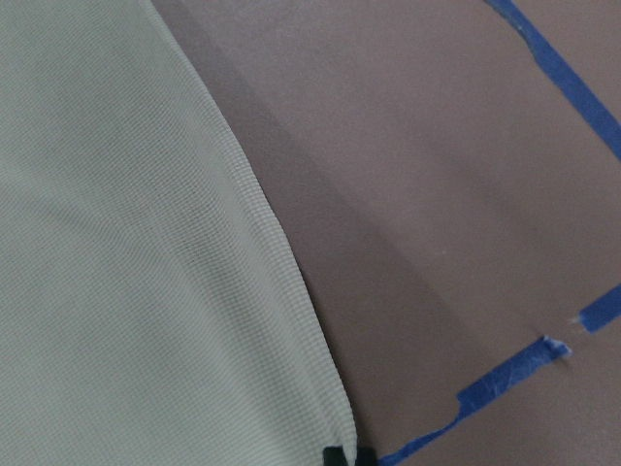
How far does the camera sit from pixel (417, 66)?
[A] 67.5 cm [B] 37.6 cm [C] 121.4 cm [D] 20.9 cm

D

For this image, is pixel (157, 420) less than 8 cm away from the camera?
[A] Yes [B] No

B

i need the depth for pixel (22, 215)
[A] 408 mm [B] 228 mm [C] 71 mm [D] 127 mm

B

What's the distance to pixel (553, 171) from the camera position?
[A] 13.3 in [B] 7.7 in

B

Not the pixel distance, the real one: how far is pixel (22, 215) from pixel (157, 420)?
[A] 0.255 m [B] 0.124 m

B

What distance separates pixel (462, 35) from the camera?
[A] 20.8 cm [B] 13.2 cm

A

